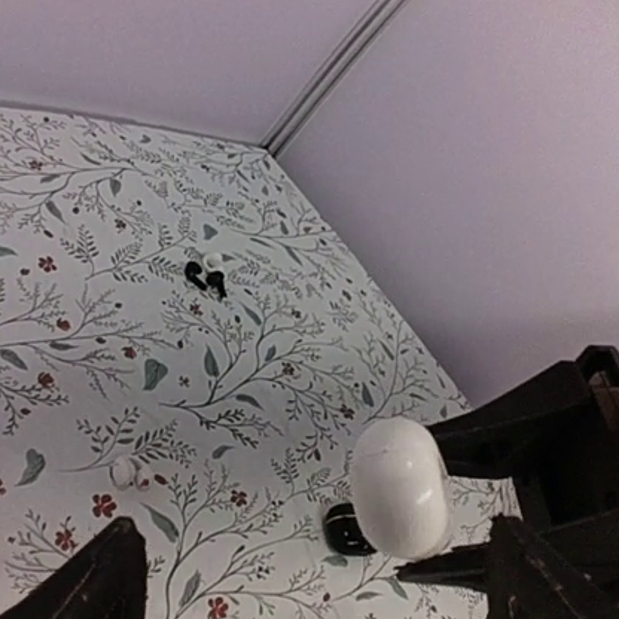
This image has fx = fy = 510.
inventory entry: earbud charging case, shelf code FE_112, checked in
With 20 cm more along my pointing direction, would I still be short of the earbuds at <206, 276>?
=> Yep.
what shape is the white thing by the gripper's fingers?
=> a rounded, pill-like oval
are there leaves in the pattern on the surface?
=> yes, there are
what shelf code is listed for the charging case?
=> the listed shelf code is FE_112.
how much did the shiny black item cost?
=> i can't tell its price from a photo.
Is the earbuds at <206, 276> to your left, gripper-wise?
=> Yep.
